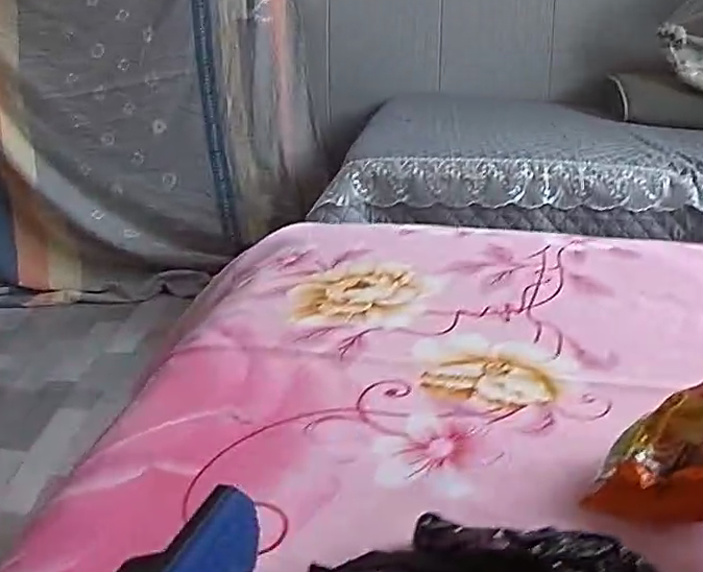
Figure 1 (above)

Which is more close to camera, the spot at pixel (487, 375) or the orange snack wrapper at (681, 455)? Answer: the orange snack wrapper at (681, 455)
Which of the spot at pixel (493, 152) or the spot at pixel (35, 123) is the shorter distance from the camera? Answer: the spot at pixel (493, 152)
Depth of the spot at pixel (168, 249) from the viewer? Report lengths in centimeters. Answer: 199 cm
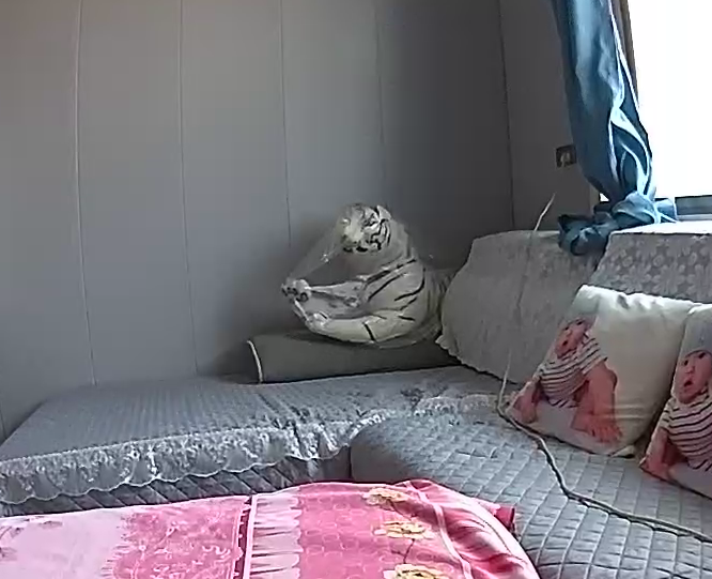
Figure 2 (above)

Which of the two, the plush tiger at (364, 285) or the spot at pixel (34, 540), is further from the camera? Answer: the plush tiger at (364, 285)
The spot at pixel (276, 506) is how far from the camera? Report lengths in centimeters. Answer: 64 cm
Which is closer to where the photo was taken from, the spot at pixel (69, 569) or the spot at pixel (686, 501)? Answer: the spot at pixel (69, 569)
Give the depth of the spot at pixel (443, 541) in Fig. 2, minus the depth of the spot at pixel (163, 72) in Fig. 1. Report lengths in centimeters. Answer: -122 cm
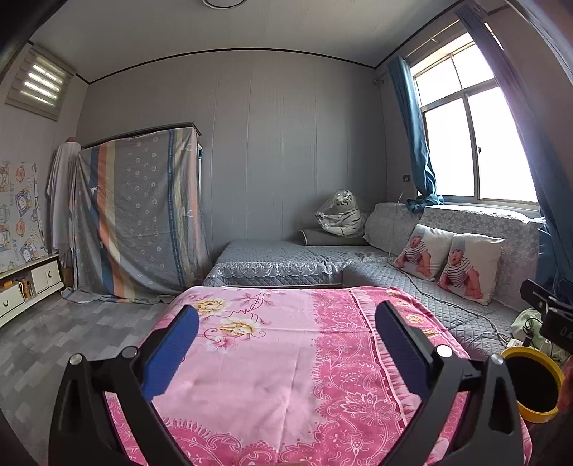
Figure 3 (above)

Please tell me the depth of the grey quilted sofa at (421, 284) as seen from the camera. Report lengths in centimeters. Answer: 111 cm
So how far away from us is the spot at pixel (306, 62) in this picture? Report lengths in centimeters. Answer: 219 cm
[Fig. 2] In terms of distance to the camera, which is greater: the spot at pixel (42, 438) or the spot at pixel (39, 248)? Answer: the spot at pixel (39, 248)
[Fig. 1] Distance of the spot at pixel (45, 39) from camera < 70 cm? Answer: no
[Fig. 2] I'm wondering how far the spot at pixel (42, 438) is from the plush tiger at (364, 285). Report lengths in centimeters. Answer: 124 cm
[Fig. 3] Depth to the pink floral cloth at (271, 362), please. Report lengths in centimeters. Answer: 38 cm
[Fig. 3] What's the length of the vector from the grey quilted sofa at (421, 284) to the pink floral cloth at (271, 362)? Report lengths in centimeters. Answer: 111 cm
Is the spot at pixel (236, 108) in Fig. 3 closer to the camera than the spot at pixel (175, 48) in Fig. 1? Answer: no
